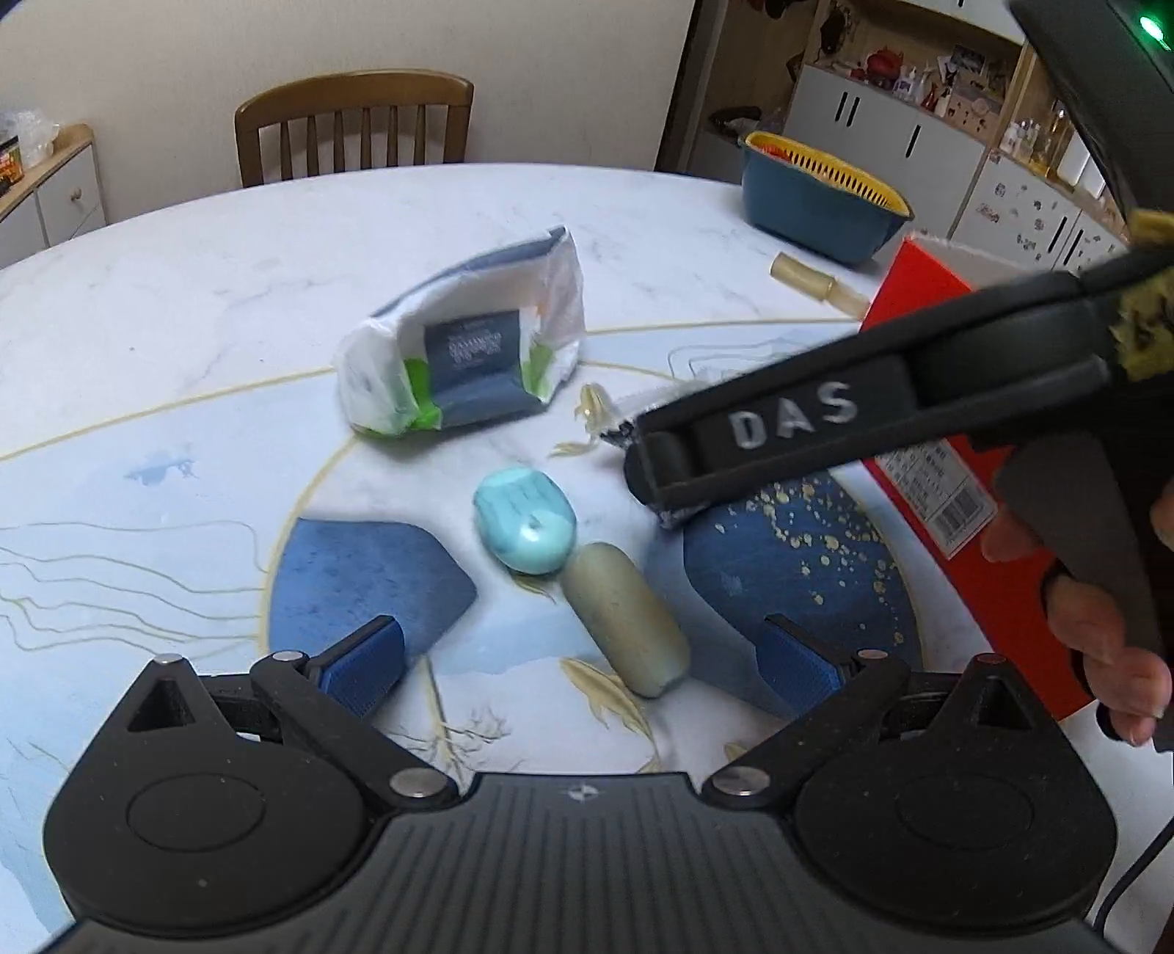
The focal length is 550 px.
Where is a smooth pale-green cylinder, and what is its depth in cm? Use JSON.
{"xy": [609, 594], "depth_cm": 16.2}
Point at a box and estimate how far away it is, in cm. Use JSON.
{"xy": [939, 485], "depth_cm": 21.4}
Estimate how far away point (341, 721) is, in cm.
7.3
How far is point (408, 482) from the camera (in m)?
0.202
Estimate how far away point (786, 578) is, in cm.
20.2
